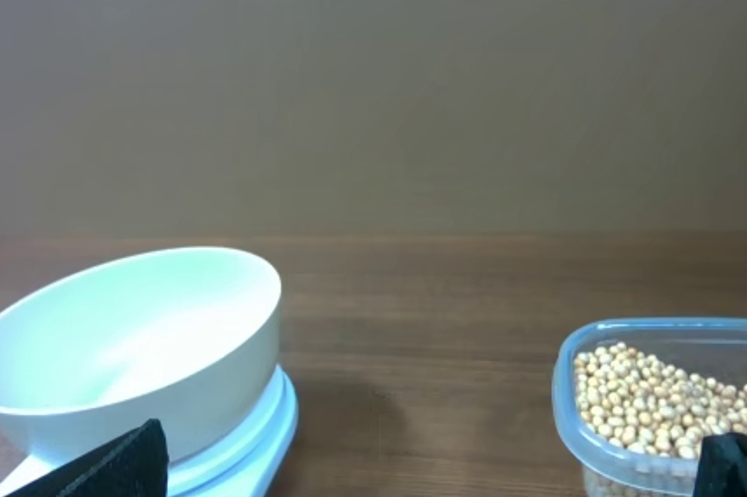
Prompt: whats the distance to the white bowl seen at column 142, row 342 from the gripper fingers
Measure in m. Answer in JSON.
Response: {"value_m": 0.360}

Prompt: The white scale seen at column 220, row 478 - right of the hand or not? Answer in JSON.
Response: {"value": false}

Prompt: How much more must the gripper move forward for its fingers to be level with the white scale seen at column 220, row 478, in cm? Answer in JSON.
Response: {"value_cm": 15.5}

